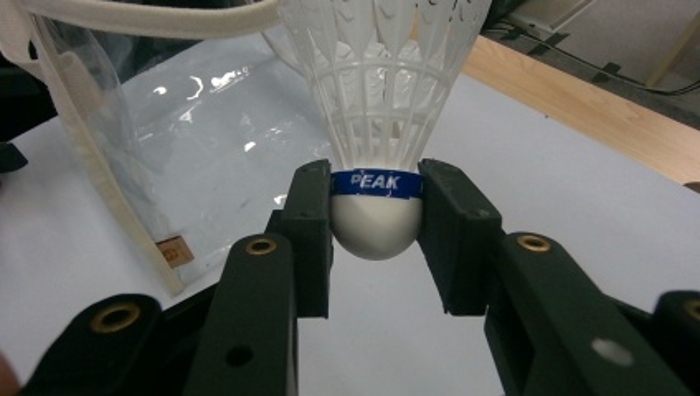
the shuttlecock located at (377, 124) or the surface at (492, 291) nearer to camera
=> The surface at (492, 291)
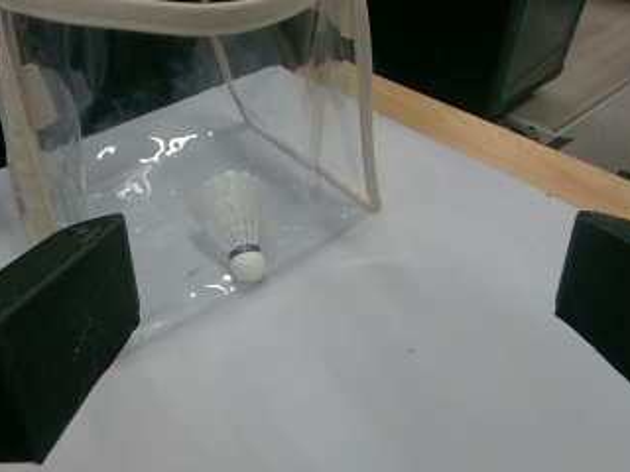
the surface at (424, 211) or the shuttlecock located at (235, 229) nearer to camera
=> The shuttlecock located at (235, 229)
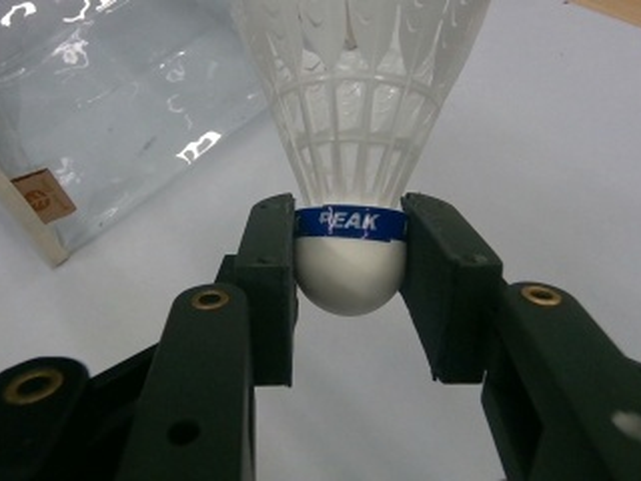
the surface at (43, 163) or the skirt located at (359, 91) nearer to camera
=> The skirt located at (359, 91)
